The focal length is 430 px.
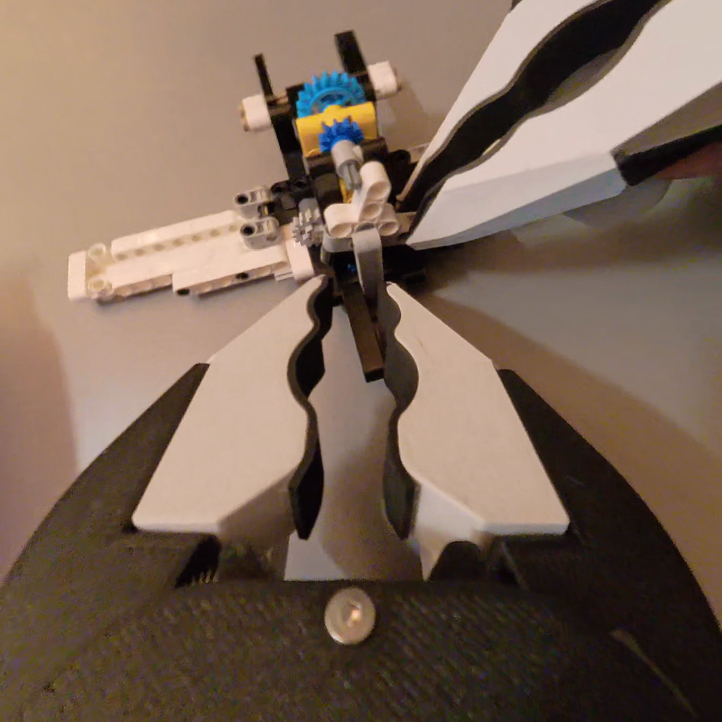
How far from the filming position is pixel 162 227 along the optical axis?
184mm

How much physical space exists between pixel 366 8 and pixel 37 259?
19.8cm

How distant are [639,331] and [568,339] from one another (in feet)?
0.091

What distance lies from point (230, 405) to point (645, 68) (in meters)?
0.113

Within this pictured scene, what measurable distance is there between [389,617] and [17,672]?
43 mm

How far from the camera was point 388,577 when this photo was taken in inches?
6.15

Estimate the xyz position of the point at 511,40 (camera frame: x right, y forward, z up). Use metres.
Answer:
(0.042, 0.112, 0.090)

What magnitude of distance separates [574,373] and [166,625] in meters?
0.157

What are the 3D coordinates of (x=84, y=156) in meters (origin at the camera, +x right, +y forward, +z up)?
(-0.130, 0.192, 0.097)

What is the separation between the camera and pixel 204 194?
0.610 feet

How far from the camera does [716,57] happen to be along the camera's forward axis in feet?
0.260

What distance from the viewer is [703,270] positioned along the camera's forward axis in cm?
17.0

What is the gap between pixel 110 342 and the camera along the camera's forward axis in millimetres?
175

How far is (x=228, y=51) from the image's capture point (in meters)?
0.199

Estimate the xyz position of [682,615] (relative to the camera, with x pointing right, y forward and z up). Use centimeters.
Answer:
(4.1, 5.7, -3.2)

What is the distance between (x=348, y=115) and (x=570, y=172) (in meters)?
0.066

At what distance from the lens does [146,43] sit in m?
0.202

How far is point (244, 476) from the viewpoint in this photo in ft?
0.238
